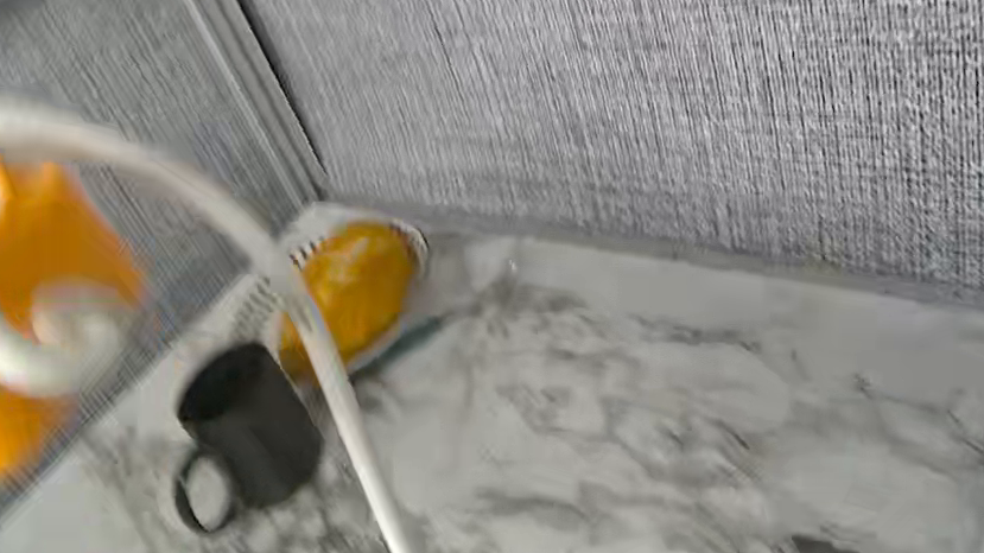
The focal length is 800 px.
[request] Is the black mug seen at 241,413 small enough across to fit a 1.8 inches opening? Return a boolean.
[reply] false
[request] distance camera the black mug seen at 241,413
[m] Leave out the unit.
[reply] 0.583
